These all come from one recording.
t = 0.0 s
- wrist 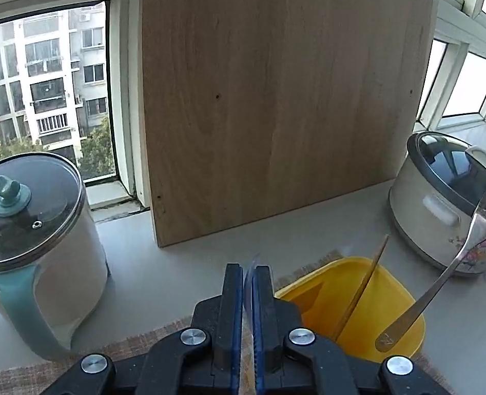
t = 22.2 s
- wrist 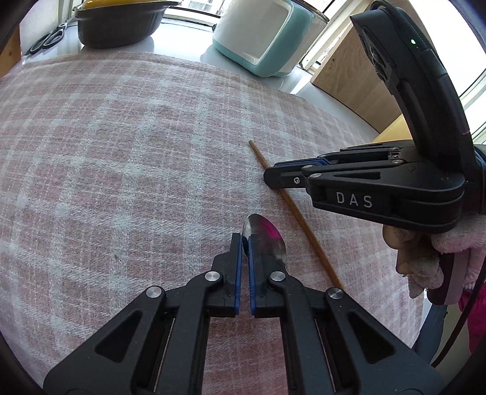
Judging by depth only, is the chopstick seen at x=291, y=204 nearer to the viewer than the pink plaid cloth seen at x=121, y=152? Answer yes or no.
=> no
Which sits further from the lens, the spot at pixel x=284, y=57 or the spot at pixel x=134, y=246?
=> the spot at pixel x=284, y=57
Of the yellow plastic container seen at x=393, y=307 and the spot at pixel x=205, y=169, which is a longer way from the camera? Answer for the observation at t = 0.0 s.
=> the spot at pixel x=205, y=169
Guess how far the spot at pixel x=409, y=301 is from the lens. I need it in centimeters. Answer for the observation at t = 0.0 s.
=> 25.0 cm
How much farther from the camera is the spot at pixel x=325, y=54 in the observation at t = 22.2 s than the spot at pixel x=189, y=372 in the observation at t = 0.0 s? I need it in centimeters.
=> 26.8 cm
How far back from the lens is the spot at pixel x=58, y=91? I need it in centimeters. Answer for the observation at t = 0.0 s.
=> 36.5 cm
